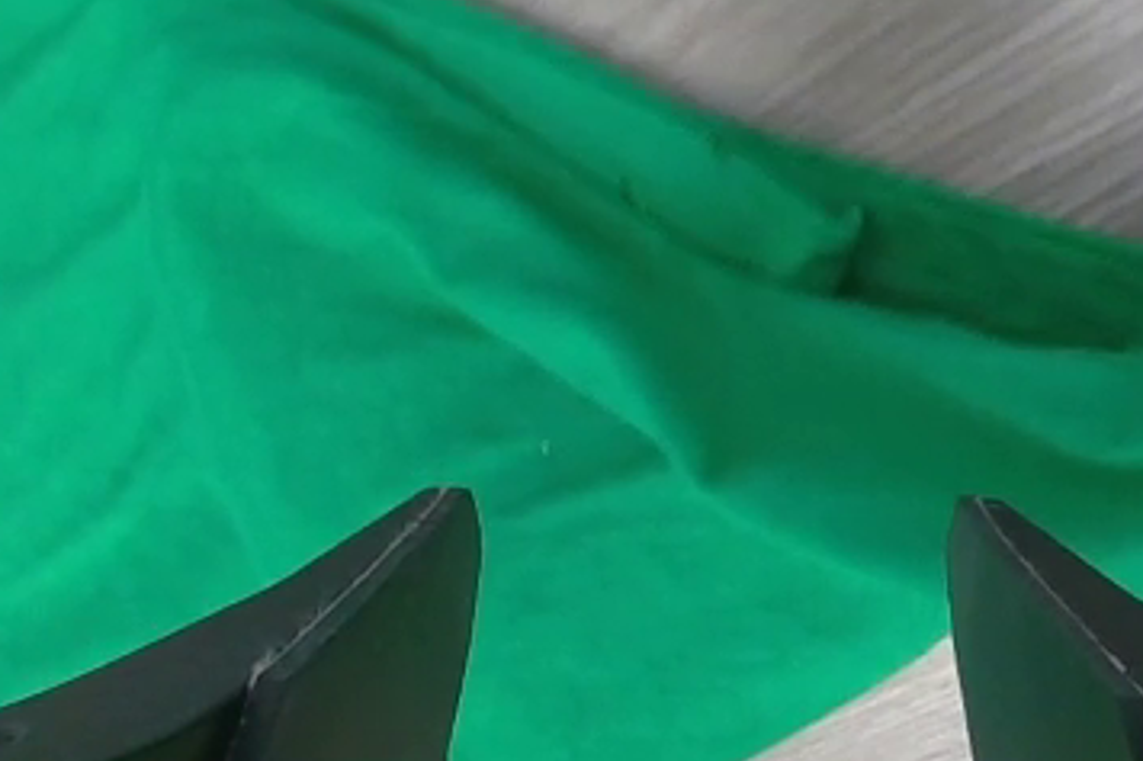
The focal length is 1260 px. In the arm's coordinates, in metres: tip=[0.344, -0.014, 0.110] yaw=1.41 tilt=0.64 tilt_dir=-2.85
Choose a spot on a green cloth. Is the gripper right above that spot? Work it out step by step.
Green cloth: at (113, 274)
Going straight down, the gripper lands at: (846, 352)
Offset right in the image: about -0.170 m
Offset up in the image: about -0.002 m
Image right, in the arm's axes = (cos(yaw), sin(yaw)) = (cos(1.41), sin(1.41)) = (0.160, 0.987)
Image up, in the arm's axes = (-sin(yaw), cos(yaw)) = (-0.987, 0.160)
Move = offset right * image right + offset up * image up = -0.170 * (0.160, 0.987) + (-0.002) * (-0.987, 0.160) = (-0.025, -0.168) m
New position = tip + move = (0.344, -0.014) + (-0.025, -0.168) = (0.319, -0.182) m
Length of the move = sqrt((-0.025)^2 + (-0.168)^2) = 0.170 m
Lined up (within 0.02 m)? 0.170 >= 0.02, so no
